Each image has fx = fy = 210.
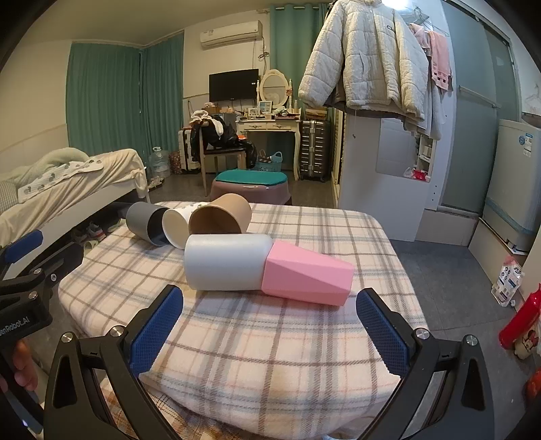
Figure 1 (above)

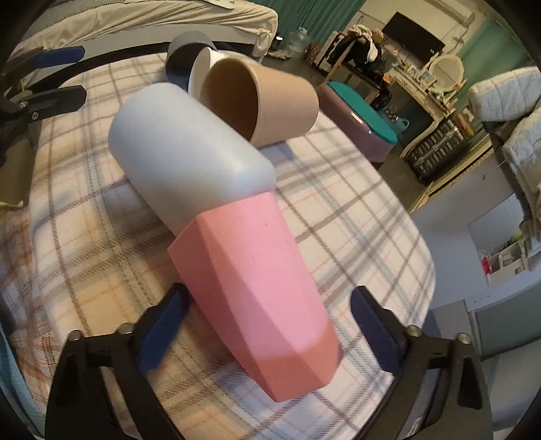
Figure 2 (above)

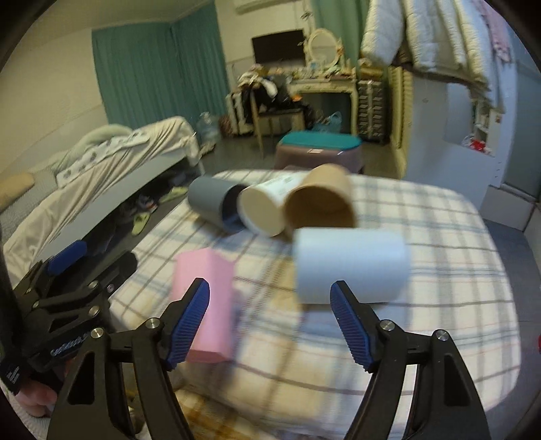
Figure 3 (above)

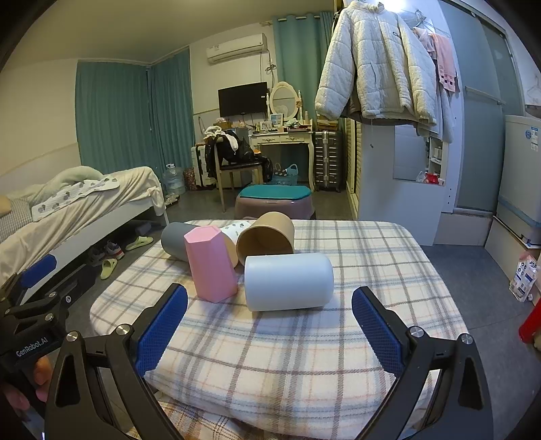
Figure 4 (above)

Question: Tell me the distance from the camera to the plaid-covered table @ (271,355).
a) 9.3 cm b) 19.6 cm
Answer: b

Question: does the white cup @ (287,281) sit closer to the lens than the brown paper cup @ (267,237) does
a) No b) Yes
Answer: b

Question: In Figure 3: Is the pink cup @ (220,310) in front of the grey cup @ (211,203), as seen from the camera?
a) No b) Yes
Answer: b

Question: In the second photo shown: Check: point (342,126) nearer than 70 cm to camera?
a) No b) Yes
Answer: b

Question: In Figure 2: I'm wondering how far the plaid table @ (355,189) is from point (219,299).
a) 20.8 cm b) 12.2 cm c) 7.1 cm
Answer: a

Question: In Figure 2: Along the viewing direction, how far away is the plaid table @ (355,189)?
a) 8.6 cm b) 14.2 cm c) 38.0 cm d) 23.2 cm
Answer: d

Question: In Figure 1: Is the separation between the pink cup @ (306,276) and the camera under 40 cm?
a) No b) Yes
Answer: b

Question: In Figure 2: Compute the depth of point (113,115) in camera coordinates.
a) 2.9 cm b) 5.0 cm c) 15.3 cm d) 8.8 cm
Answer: c

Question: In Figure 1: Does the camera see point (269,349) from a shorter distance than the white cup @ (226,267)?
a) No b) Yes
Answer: b

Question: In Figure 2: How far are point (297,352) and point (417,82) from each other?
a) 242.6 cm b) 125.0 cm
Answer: a

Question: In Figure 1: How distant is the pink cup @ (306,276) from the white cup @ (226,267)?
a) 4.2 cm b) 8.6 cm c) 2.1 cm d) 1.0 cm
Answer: b

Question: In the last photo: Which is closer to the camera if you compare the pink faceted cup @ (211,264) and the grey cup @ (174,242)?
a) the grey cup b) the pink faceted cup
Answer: b

